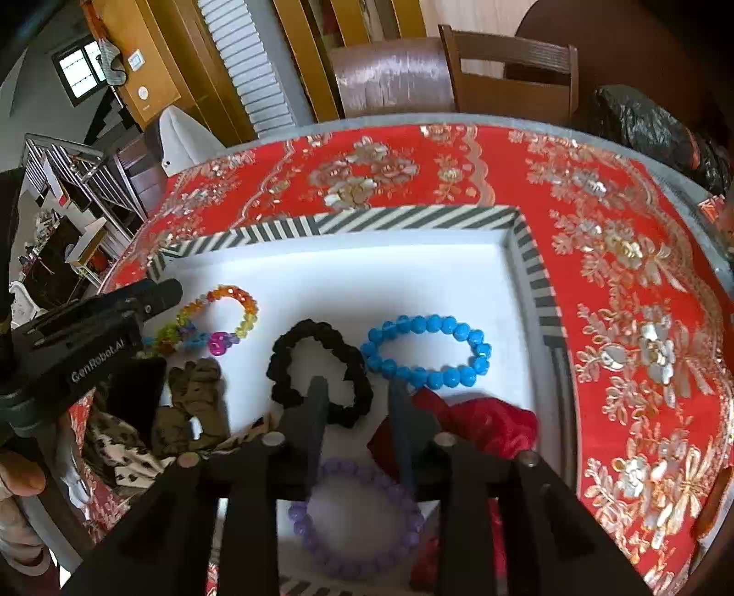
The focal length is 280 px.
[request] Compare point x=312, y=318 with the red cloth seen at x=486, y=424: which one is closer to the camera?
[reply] the red cloth seen at x=486, y=424
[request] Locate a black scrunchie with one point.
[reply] x=321, y=362
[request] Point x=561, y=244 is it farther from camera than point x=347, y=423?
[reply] yes
